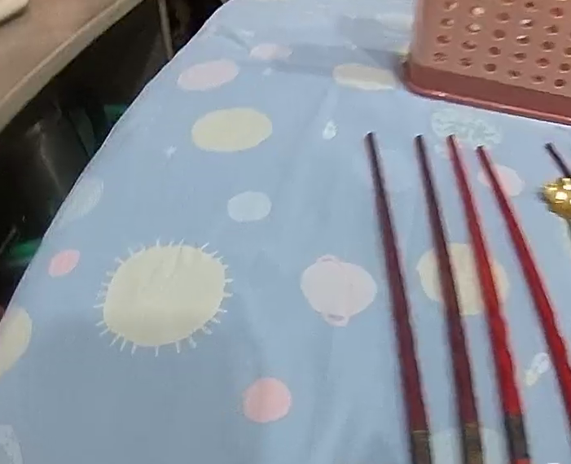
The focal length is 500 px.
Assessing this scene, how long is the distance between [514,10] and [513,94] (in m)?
0.070

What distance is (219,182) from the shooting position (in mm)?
290

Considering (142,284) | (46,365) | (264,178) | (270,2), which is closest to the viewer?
(46,365)

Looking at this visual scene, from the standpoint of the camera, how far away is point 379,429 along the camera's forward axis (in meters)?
0.180

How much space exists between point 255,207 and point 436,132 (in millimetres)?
138

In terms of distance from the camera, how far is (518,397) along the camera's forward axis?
0.184 metres

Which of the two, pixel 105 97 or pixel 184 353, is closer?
pixel 184 353

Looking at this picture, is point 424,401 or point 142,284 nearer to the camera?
point 424,401

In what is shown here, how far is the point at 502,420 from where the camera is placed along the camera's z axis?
0.179 metres

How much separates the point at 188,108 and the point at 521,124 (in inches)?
9.53

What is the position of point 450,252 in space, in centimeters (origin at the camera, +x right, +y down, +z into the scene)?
(8.4, 0.9, 24.6)

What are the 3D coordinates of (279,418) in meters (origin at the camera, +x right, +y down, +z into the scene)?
(-0.003, 0.072, 0.185)

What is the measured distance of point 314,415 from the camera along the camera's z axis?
0.185 m

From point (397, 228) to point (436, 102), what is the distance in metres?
0.145

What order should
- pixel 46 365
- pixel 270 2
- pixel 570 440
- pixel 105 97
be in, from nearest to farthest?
pixel 570 440 < pixel 46 365 < pixel 270 2 < pixel 105 97

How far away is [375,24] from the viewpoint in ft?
1.545

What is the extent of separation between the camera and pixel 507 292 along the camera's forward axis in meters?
0.227

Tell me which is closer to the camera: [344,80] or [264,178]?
[264,178]

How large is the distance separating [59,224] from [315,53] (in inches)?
9.89

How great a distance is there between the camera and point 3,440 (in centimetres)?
18.0

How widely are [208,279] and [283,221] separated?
0.174ft

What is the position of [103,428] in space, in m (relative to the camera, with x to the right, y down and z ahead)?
(-0.076, 0.077, 0.183)

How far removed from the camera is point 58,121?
576 millimetres
